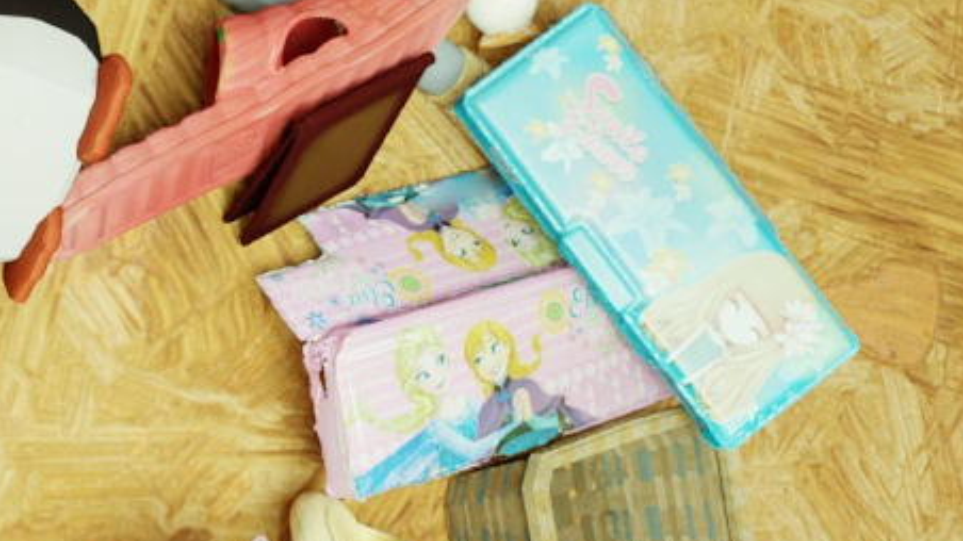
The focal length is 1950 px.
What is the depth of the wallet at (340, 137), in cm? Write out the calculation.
Edges: (428, 53), (242, 243)
True span ≈ 13.3 cm
Apparent span = sqrt((428 - 242)^2 + (243 - 53)^2) = 266 px
Distance from the camera = focal length * true span / apparent span = 1950 * 13.3 / 266 = 97.5 cm
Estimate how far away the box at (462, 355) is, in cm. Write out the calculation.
Edges: (325, 491), (664, 381)
True span ≈ 18.6 cm
Apparent span = sqrt((664 - 325)^2 + (491 - 381)^2) = 356 px
Distance from the camera = focal length * true span / apparent span = 1950 * 18.6 / 356 = 101.9 cm
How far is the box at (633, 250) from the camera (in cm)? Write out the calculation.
Edges: (521, 51), (792, 404)
True span ≈ 23.6 cm
Apparent span = sqrt((792 - 521)^2 + (404 - 51)^2) = 445 px
Distance from the camera = focal length * true span / apparent span = 1950 * 23.6 / 445 = 103.4 cm
